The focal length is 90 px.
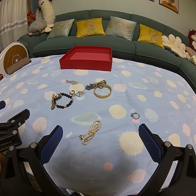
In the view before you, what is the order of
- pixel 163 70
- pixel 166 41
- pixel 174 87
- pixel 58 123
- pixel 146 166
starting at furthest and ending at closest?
1. pixel 166 41
2. pixel 163 70
3. pixel 174 87
4. pixel 58 123
5. pixel 146 166

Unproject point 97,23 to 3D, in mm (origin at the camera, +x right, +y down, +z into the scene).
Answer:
(-23, -1157, 1092)

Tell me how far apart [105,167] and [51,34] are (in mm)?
1755

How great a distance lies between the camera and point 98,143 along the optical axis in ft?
0.61

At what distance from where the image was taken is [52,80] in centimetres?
34.6

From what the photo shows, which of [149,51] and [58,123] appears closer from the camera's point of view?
[58,123]

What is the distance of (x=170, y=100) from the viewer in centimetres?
28.0

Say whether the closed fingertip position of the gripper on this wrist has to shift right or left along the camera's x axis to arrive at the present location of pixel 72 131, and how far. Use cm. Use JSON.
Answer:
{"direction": "left", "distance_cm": 6.4}

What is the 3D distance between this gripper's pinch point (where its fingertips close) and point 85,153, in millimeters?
94

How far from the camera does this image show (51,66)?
434mm

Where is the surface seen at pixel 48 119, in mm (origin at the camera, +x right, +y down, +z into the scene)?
(-133, 58, 222)

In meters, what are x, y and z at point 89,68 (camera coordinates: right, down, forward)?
(-0.040, -0.132, 0.400)

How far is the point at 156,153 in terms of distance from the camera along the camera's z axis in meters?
0.06

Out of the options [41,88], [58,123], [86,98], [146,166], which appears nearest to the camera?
[146,166]

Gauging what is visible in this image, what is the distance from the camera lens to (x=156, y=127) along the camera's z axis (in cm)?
20.7

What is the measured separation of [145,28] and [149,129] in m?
1.55

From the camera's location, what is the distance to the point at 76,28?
1.19m

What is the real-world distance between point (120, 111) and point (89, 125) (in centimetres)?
9.4

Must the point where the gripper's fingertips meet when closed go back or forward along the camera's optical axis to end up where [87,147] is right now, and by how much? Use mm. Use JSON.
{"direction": "forward", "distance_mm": 49}

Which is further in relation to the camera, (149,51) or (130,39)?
(130,39)

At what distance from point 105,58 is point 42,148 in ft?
1.71

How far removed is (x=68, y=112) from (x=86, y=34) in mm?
1288

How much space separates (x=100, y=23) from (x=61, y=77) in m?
1.33

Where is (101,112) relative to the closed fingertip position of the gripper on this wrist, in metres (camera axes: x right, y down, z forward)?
(0.006, 0.003, 0.116)

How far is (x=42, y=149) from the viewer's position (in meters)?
0.06

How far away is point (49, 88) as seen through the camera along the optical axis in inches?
12.31

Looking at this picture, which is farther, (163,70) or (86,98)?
(163,70)
